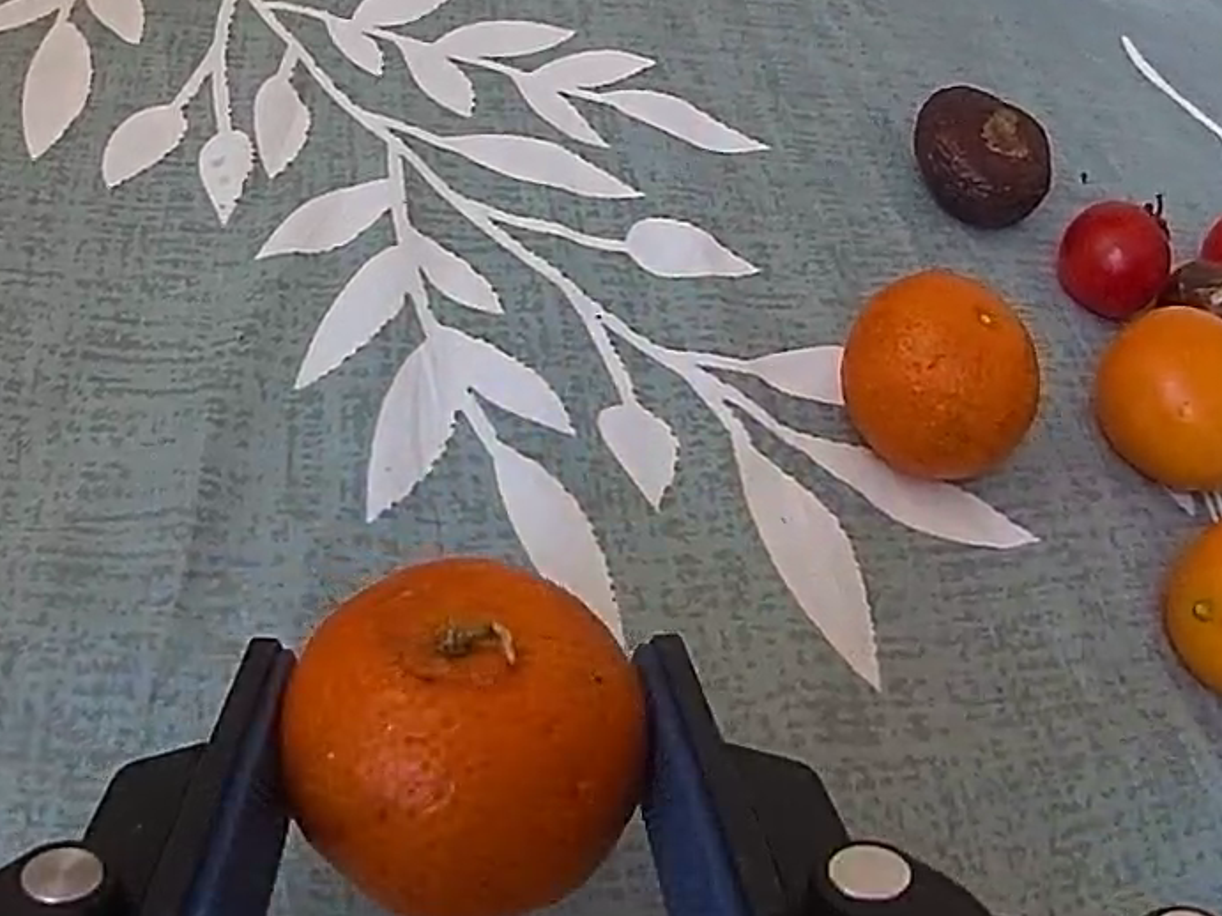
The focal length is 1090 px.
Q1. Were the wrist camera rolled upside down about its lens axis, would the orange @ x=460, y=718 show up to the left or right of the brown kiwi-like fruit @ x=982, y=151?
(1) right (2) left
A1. (1)

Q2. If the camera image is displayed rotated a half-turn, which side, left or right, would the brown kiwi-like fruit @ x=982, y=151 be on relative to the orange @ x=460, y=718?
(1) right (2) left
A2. (2)

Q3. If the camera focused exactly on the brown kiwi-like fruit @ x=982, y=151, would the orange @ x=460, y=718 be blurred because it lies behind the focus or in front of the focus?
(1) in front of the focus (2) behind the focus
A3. (1)

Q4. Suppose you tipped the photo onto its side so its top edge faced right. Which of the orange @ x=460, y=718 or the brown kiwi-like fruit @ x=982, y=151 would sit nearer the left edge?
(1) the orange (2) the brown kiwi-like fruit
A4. (1)

